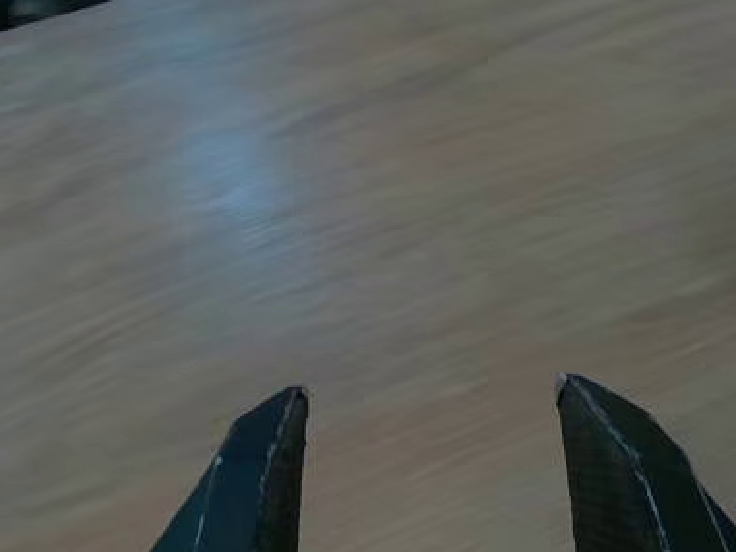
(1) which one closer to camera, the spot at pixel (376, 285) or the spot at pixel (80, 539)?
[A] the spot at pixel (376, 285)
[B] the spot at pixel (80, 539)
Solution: [B] the spot at pixel (80, 539)
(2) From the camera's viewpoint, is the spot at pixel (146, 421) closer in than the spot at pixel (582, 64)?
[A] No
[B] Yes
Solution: [B] Yes
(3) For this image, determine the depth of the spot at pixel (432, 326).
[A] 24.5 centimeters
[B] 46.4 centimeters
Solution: [A] 24.5 centimeters
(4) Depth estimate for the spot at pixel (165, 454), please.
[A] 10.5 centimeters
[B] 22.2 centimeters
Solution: [B] 22.2 centimeters
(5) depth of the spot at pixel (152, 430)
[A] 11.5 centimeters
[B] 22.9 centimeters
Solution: [B] 22.9 centimeters
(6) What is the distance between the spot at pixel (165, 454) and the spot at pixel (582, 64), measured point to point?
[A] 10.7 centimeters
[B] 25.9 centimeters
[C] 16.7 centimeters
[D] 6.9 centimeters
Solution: [B] 25.9 centimeters
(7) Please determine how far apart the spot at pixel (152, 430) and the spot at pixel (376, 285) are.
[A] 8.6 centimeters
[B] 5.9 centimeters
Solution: [A] 8.6 centimeters
